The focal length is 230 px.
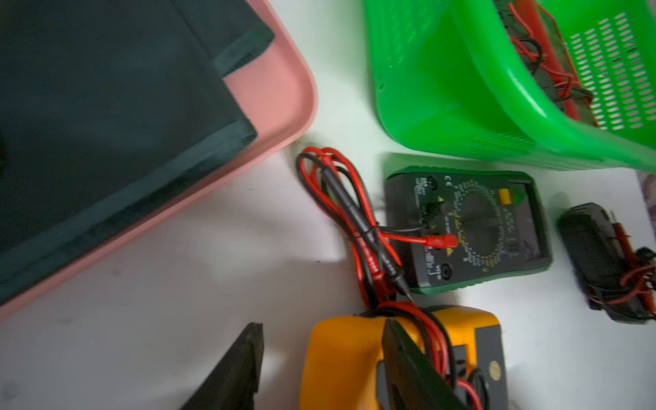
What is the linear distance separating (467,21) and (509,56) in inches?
0.75

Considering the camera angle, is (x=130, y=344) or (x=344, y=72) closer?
(x=130, y=344)

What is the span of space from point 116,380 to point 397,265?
137 millimetres

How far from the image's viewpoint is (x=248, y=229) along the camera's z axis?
0.407 feet

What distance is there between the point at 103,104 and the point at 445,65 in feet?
0.509

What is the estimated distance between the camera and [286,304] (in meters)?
0.125

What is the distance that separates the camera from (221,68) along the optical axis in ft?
0.407

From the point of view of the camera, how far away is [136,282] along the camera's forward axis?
0.100 m

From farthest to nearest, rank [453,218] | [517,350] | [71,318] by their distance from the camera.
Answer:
[517,350] > [453,218] > [71,318]

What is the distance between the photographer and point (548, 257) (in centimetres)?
20.4

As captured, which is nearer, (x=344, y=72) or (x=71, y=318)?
(x=71, y=318)

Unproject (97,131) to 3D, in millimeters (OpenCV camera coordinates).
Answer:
(-96, -27, 97)

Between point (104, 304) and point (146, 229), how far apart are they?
0.032 m

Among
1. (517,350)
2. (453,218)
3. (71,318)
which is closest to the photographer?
(71,318)

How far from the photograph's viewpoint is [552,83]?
22.9 centimetres

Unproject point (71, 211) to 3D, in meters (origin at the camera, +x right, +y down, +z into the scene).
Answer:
(-0.098, 0.004, 0.089)

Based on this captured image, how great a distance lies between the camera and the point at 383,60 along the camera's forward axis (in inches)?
6.22

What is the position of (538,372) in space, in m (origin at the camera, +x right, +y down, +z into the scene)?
(0.198, 0.149, 0.211)

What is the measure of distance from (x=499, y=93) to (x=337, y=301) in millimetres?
122

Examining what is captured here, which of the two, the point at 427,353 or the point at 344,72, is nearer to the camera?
the point at 427,353

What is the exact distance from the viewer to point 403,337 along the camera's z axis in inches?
3.20

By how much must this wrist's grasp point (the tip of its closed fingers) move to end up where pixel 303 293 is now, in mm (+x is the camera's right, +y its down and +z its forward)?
(-12, -1, 35)

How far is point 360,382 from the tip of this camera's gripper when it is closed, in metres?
0.023

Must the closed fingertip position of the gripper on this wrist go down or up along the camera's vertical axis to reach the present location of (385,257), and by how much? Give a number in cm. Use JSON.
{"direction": "up", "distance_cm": 1.9}

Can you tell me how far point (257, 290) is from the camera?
0.120 metres

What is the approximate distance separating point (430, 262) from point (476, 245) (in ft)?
0.153

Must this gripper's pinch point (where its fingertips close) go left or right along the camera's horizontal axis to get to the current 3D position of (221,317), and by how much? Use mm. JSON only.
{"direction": "left", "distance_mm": 50}
